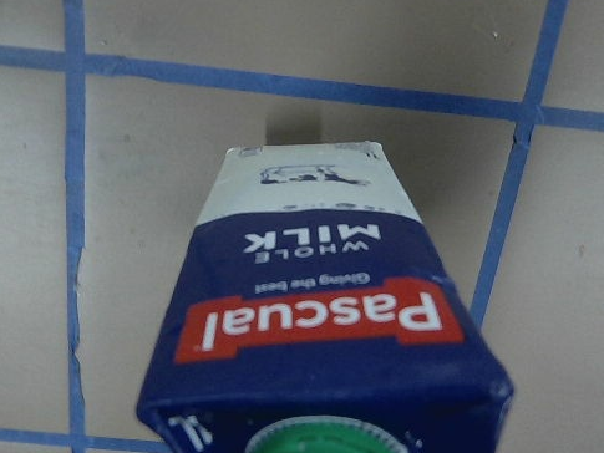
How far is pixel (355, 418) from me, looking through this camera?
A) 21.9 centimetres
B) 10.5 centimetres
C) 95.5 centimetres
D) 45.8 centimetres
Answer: B
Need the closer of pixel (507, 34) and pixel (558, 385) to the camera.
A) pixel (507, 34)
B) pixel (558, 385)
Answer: A
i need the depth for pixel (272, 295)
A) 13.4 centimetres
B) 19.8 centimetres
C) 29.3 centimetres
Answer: A
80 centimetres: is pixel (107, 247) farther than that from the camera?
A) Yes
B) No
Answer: B
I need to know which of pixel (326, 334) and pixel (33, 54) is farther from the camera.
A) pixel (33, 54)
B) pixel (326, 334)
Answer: A
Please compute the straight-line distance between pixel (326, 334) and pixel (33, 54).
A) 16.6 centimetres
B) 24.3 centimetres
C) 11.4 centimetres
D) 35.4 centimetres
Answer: B
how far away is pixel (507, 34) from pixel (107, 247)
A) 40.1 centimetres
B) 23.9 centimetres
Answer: B
